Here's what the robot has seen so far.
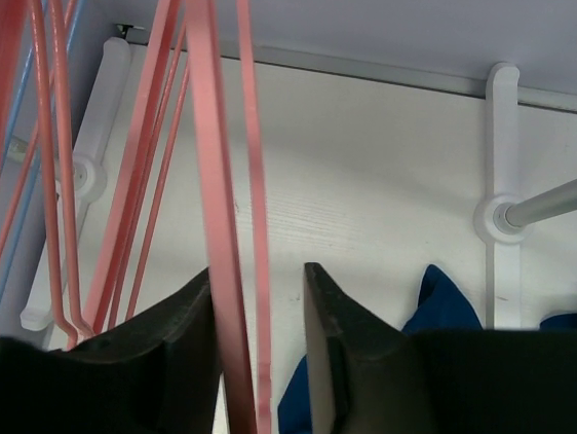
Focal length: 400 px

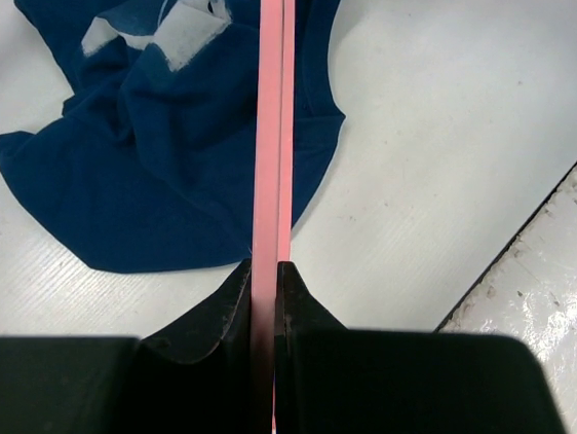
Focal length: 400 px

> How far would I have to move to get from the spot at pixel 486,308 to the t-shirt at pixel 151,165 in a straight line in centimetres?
About 31.6 centimetres apart.
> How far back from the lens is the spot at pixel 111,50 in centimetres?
About 32.7 centimetres from the camera.
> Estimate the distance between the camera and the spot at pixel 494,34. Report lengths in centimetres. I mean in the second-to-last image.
43.5 centimetres or so.
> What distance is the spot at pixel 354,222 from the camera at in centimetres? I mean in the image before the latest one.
48.5 centimetres, roughly.
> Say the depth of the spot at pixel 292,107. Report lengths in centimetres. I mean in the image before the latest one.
Somewhere near 51.5 centimetres.
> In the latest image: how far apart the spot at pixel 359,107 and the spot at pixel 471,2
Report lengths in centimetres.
It comes to 17.4 centimetres.
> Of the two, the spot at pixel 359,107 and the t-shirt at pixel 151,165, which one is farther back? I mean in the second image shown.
I think the spot at pixel 359,107.
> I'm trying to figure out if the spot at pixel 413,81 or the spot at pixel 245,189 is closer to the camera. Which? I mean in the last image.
Looks like the spot at pixel 245,189.
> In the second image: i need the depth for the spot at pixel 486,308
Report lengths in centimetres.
36.2 centimetres.
